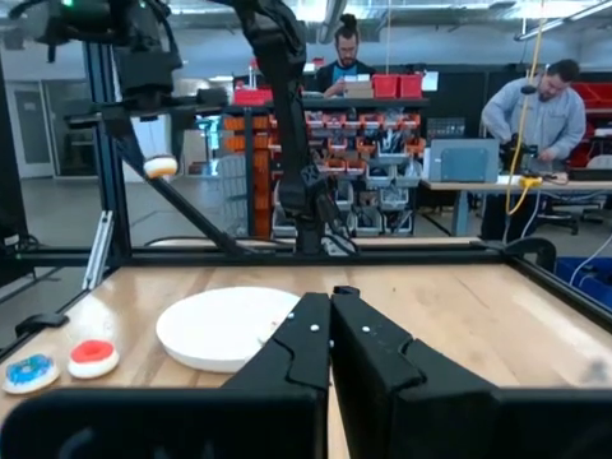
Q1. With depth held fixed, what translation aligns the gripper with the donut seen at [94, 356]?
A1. The horizontal and vertical correction to target the donut seen at [94, 356] is 21.7cm left and 22.2cm down.

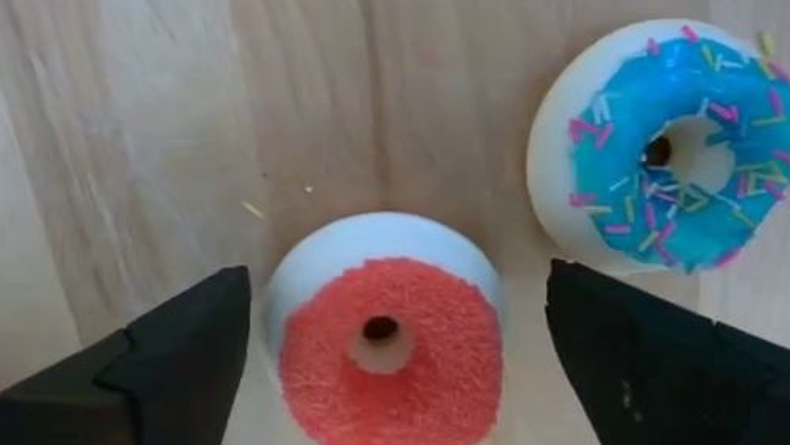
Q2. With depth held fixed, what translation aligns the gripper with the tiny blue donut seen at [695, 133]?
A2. The horizontal and vertical correction to target the tiny blue donut seen at [695, 133] is 5.2cm right and 3.3cm up.

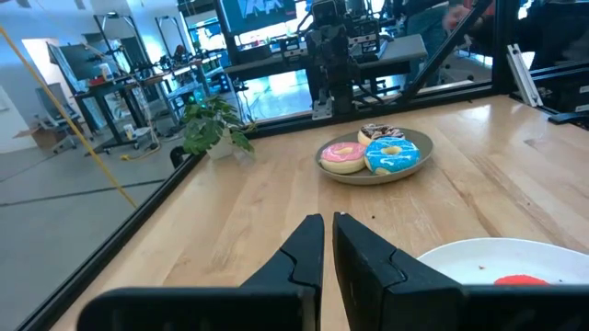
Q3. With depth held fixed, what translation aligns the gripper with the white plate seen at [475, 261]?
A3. The horizontal and vertical correction to target the white plate seen at [475, 261] is 15.6cm right and 12.1cm down.

